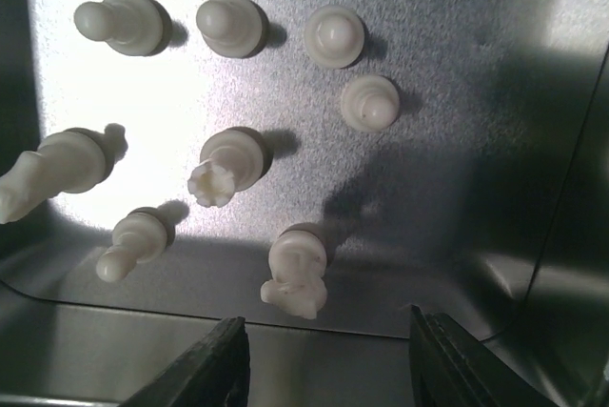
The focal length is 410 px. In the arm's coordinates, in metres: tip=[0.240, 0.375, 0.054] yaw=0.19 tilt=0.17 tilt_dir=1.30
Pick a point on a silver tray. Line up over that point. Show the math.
Silver tray: at (590, 200)
Going straight down, the gripper lands at: (330, 262)
Gap right in the picture ≈ 0.073 m
Gap up in the picture ≈ 0.024 m
Picture right, in the arm's axes = (cos(yaw), sin(yaw)) = (cos(0.19), sin(0.19)) = (0.982, 0.189)
Picture up, in the arm's axes = (-sin(yaw), cos(yaw)) = (-0.189, 0.982)
Move = gap right · picture right + gap up · picture up = 0.073 · (0.982, 0.189) + 0.024 · (-0.189, 0.982) = (0.067, 0.037) m
Goal = tip + move = (0.240, 0.375) + (0.067, 0.037) = (0.307, 0.412) m
Length of the move = √(0.067² + 0.037²) = 0.077 m
Already lined up (within 0.02 m)? 0.077 ≥ 0.02, so no
